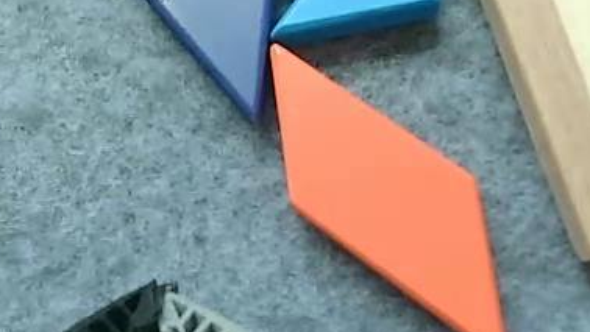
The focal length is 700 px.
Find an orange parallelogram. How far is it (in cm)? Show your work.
Position in the image: (364, 180)
Edges: (352, 253), (431, 147)
Size in the image = √((431 - 352)² + (253 - 147)²) = 132 px
Actual size ≈ 2.5 cm
Depth = focal length · actual size / size in the image = 700 · 2.5 / 132 = 13.3 cm
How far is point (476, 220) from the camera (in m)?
0.131
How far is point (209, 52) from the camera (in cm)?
14.7
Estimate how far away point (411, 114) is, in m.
0.146
